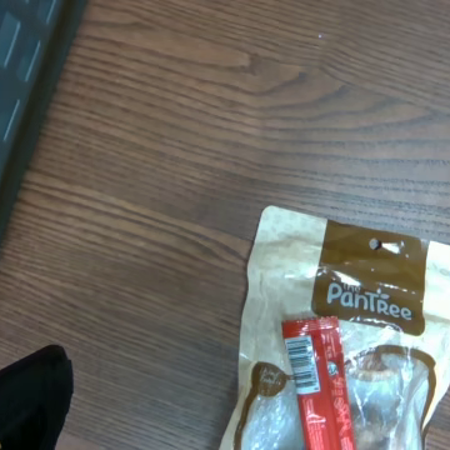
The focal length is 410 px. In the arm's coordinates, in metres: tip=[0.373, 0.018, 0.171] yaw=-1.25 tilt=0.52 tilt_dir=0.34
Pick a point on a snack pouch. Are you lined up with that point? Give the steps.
Snack pouch: at (401, 285)
Spot straight below the gripper: (280, 297)
Error right in the image ≈ 0.077 m
Error up in the image ≈ 0.007 m
Image right, in the arm's axes = (cos(yaw), sin(yaw)) = (cos(-1.25), sin(-1.25)) = (0.315, -0.949)
Image up, in the arm's axes = (-sin(yaw), cos(yaw)) = (0.949, 0.315)
Move = error right · image right + error up · image up = 0.077 · (0.315, -0.949) + 0.007 · (0.949, 0.315) = (0.031, -0.071) m
Target = tip + move = (0.373, 0.018) + (0.031, -0.071) = (0.404, -0.053) m
Distance to move = √(0.031² + (-0.071)²) = 0.077 m
Lined up (within 0.02 m)? 0.077 ≥ 0.02, so no
